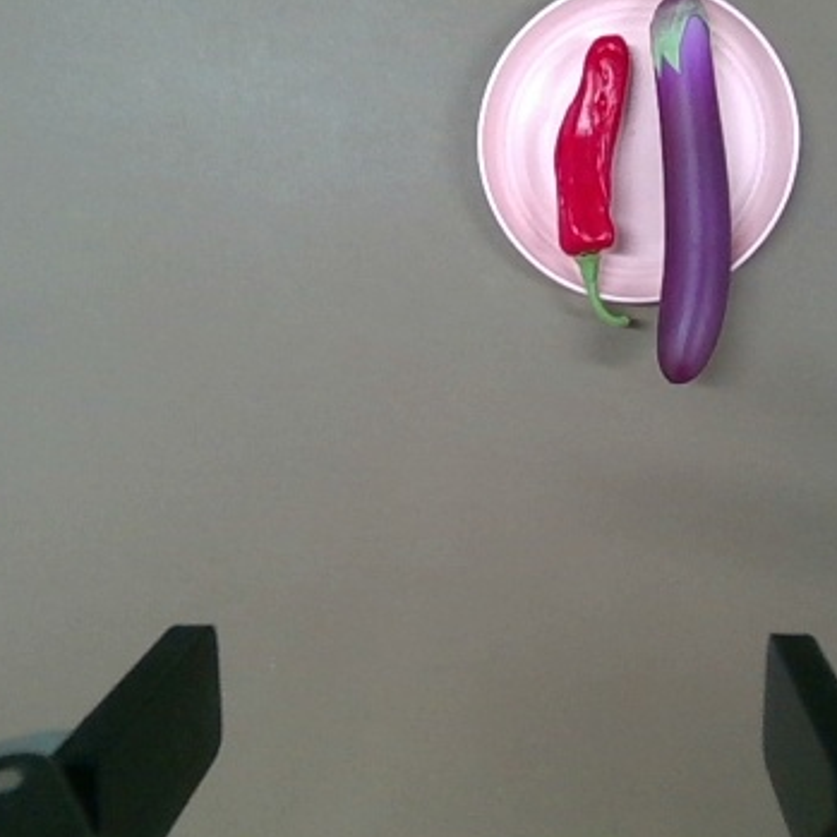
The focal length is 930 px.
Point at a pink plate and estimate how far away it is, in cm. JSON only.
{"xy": [536, 75], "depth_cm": 59.0}
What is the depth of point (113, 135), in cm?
60.9
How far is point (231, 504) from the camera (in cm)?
63.5
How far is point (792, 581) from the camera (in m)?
0.630
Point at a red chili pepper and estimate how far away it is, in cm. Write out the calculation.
Pixel: (588, 133)
Endpoints: (592, 44), (592, 308)
Span in pixels = 308 - 44 = 264 px
Physical span ~ 16.1 cm
Depth = focal length * physical span / span in pixels = 930 * 16.1 / 264 = 56.7 cm
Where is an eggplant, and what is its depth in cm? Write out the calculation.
Pixel: (696, 183)
Endpoints: (663, 169), (725, 168)
Span in pixels = sqrt((725 - 663)**2 + (169 - 168)**2) = 62 px
Physical span ~ 3.6 cm
Depth = focal length * physical span / span in pixels = 930 * 3.6 / 62 = 54.0 cm
